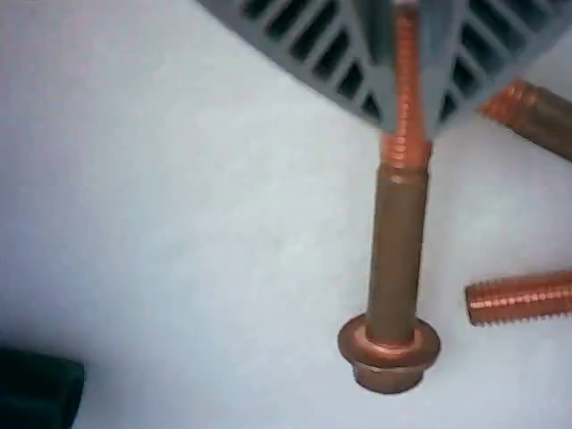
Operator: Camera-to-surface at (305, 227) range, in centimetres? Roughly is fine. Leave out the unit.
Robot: 16
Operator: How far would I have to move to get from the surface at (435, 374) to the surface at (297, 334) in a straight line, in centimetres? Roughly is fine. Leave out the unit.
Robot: 5
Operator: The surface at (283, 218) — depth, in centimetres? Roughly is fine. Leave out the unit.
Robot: 16
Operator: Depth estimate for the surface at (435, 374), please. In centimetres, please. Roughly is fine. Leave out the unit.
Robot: 15
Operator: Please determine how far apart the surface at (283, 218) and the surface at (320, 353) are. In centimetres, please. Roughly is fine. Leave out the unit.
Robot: 5
